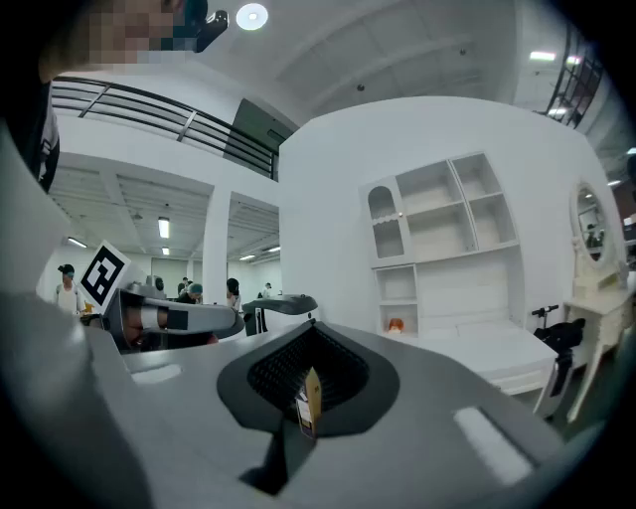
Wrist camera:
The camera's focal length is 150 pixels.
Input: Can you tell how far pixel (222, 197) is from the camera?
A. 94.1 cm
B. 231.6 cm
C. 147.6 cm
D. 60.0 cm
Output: C. 147.6 cm
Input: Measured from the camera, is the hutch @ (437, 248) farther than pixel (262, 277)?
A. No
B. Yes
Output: A. No
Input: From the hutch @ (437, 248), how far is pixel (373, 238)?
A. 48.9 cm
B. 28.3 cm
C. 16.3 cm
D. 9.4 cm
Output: A. 48.9 cm
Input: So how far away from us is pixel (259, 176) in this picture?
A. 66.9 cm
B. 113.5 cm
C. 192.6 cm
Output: C. 192.6 cm
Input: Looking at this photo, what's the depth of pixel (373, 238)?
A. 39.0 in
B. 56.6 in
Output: A. 39.0 in
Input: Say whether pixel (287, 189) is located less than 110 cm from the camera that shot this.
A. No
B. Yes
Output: A. No
